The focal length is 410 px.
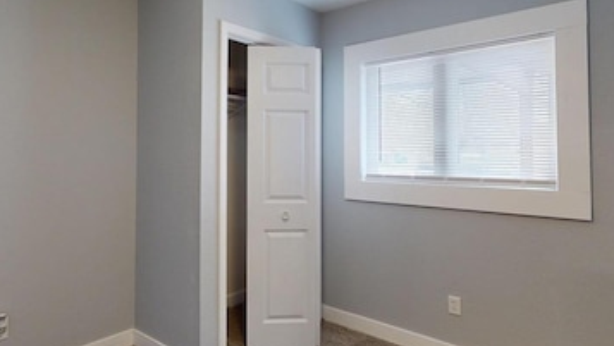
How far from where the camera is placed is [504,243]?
8.46 ft

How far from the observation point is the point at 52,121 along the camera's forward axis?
233cm

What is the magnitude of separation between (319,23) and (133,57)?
4.83 ft

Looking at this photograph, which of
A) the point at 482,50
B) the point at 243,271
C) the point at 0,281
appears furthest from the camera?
the point at 243,271

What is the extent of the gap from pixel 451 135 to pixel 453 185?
12.8 inches

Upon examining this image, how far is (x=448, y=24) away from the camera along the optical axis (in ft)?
8.86

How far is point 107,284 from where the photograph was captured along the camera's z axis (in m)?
2.66

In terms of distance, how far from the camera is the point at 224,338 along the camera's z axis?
2.53 metres

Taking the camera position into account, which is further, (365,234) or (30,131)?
(365,234)

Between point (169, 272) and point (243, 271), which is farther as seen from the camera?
point (243, 271)

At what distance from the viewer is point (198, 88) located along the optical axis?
7.69 feet

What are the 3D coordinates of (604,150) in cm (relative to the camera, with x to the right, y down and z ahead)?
(151, -13, 227)

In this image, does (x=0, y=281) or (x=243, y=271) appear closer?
(x=0, y=281)

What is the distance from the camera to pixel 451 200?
273cm

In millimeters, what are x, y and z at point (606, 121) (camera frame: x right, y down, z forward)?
(1523, -279, 2264)

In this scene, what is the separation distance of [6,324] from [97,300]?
1.70ft

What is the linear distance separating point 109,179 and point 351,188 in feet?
5.65

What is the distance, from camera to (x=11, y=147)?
7.11ft

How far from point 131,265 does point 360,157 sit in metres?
1.80

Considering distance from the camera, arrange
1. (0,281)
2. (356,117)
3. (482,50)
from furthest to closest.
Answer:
(356,117) → (482,50) → (0,281)

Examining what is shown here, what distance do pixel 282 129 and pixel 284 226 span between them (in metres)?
0.65

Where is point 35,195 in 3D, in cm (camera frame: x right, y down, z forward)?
(-160, 13, 229)

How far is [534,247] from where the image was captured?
8.17ft
